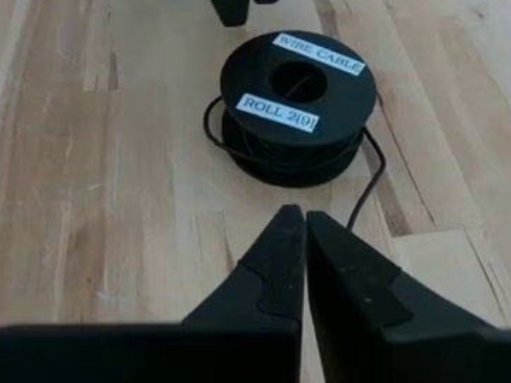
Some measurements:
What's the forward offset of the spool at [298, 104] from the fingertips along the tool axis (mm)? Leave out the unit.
90
